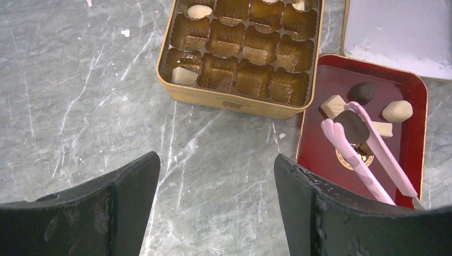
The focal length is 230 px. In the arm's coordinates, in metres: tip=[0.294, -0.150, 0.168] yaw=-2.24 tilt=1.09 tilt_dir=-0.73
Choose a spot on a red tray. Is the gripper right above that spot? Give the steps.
Red tray: pixel (342, 71)
Spot straight below the gripper: (207, 166)
Offset right in the image ≈ 0.191 m
Offset up in the image ≈ 0.136 m
Image right, in the arm's axes = (cos(yaw), sin(yaw)) = (cos(-2.24), sin(-2.24)) = (-0.620, -0.784)
Image up, in the arm's axes = (-sin(yaw), cos(yaw)) = (0.784, -0.620)
Move = offset right × image right + offset up × image up = 0.191 × (-0.620, -0.784) + 0.136 × (0.784, -0.620) = (-0.012, -0.234) m
Target = tip + move = (0.294, -0.150) + (-0.012, -0.234) = (0.282, -0.384) m
Distance to move = √((-0.012)² + (-0.234)²) = 0.234 m
Lined up (within 0.02 m)? 0.234 ≥ 0.02, so no
